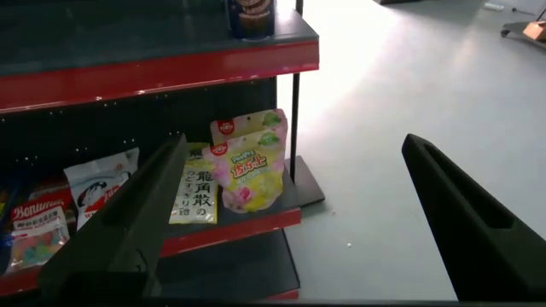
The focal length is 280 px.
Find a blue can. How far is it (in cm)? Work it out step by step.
Location: (251, 13)
Edges: (228, 19), (274, 19)
Span in pixels = 274 - 228 = 46 px
True span ~ 6.0 cm
Depth = focal length * true span / span in pixels = 280 * 6.0 / 46 = 36.5 cm
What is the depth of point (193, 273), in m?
0.98
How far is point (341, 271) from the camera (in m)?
1.15
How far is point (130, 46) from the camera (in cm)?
36.4
